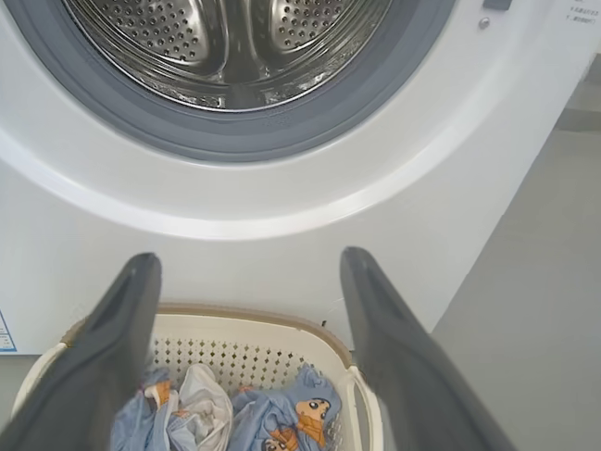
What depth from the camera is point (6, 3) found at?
0.264 m

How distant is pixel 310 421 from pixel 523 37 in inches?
14.12

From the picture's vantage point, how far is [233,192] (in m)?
0.405

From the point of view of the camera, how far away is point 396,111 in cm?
37.9

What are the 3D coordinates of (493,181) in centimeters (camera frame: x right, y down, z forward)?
(17.5, -4.1, 42.9)

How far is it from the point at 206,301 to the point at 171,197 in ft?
0.429

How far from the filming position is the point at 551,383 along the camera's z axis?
62.8 cm

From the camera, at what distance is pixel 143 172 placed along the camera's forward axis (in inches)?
14.70

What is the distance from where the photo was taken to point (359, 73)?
363mm

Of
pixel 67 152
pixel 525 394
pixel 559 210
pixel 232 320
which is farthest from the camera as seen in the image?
pixel 559 210

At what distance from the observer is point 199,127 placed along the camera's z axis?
1.198ft

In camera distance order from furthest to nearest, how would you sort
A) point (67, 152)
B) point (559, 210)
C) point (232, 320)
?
point (559, 210) → point (232, 320) → point (67, 152)

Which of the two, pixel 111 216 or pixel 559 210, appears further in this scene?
pixel 559 210

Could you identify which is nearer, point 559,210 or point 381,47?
point 381,47

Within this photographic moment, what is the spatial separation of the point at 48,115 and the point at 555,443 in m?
0.634

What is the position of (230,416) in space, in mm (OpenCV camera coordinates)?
(-68, 182, 449)

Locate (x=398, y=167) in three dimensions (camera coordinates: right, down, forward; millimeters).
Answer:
(87, -52, 410)

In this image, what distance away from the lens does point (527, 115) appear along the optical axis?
1.256 feet

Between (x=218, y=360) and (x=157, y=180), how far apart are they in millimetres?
217

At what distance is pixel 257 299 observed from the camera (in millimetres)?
489

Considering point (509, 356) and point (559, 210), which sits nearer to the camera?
point (509, 356)

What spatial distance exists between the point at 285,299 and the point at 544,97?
307 millimetres

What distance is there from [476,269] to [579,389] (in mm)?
208
